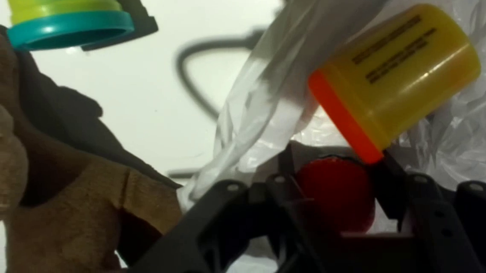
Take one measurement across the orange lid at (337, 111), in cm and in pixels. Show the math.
Real size ~ 4.3 cm
Edge pixels: (311, 75), (376, 162)
Apparent size = sqrt((376 - 311)**2 + (162 - 75)**2) = 109 px
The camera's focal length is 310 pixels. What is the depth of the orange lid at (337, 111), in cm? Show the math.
Distance = focal length * real size / apparent size = 310 * 4.3 / 109 = 12.2 cm
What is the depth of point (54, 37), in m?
0.138
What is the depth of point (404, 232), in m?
0.111
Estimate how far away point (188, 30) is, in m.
0.169
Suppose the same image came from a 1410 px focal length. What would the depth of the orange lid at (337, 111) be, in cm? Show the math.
Distance = focal length * real size / apparent size = 1410 * 4.3 / 109 = 55.6 cm
